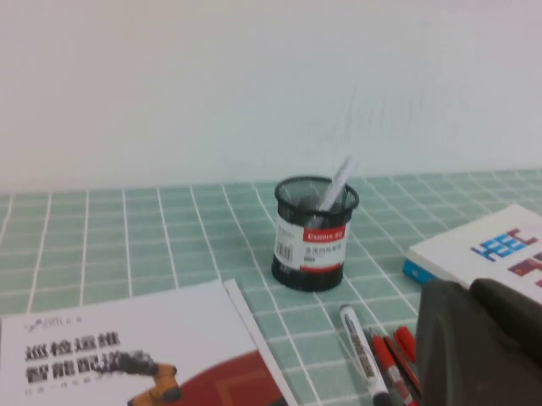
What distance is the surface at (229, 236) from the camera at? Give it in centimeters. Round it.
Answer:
68
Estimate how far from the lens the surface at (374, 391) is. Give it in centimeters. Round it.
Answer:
43
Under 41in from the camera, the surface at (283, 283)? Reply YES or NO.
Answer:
YES
